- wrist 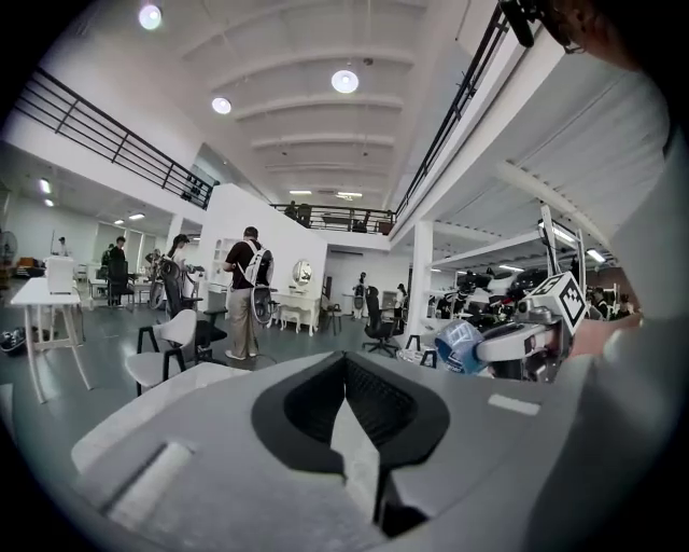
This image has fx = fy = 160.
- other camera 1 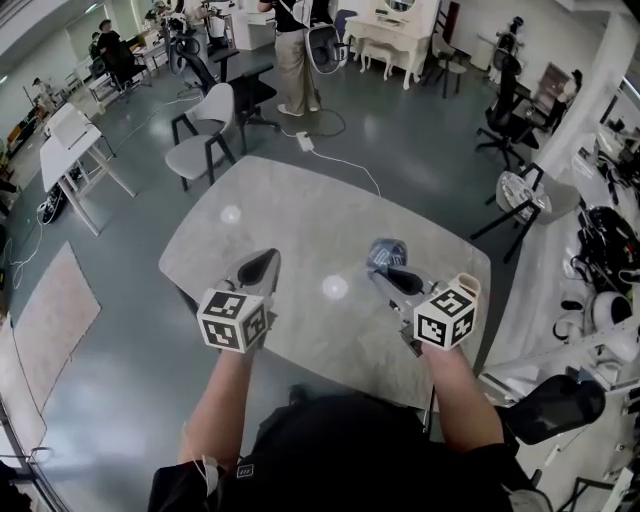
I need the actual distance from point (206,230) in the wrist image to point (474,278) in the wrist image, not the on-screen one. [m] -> about 6.31 m
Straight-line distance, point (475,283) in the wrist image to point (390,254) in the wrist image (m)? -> about 3.94 m
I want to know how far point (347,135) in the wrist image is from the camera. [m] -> about 4.97 m
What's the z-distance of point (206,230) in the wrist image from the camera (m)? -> about 3.97 m
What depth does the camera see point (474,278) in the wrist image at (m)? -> about 1.55 m
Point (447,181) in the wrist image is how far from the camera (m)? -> about 1.74 m
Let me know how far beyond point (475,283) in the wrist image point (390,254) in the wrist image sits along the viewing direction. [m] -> about 3.87 m
